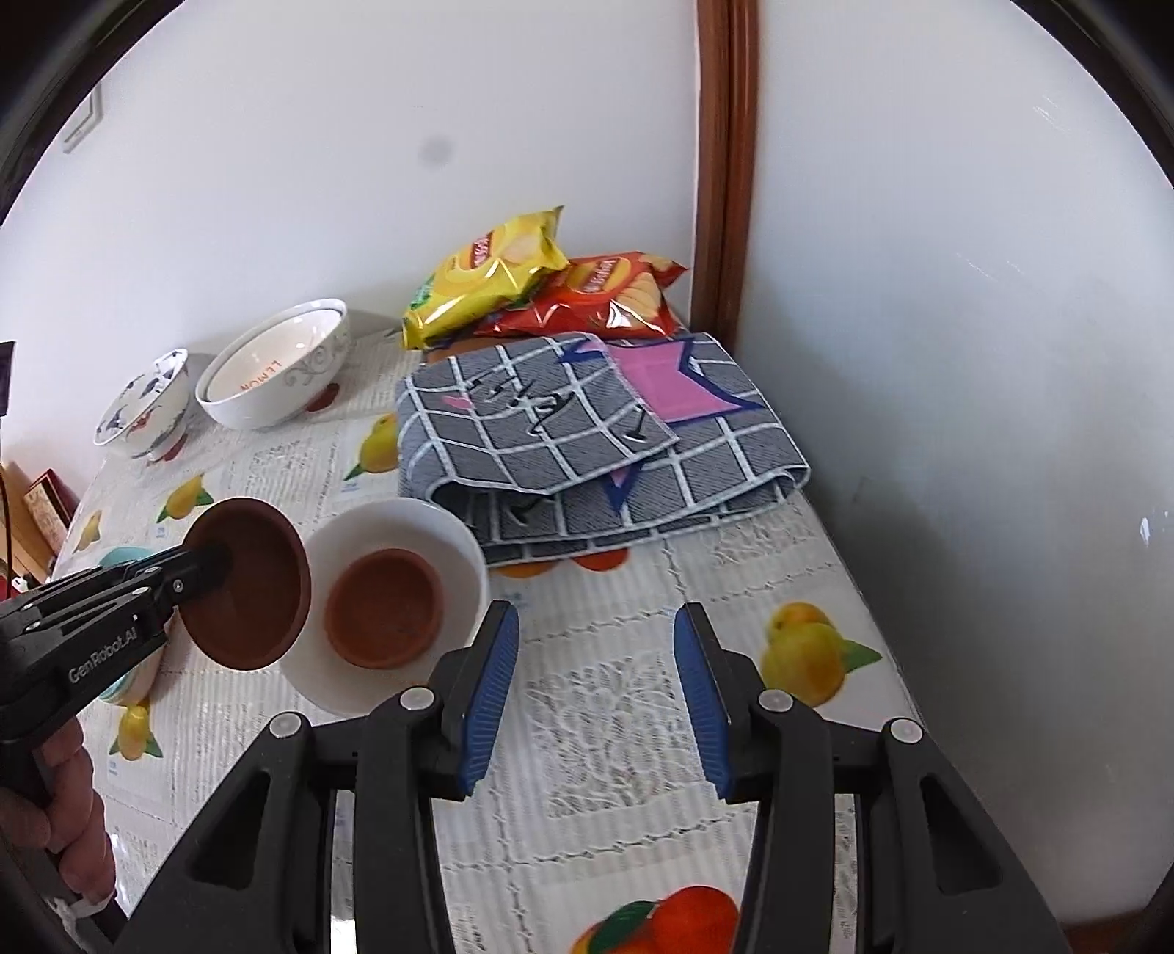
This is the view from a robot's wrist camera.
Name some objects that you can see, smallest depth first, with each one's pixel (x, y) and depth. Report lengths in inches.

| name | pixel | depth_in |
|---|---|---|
| white bowl | [341, 688] | 7.2 |
| folded gray plaid cloth | [574, 444] | 11.7 |
| yellow chip bag | [500, 267] | 14.1 |
| red chip bag | [616, 296] | 14.4 |
| white bowl | [272, 371] | 16.9 |

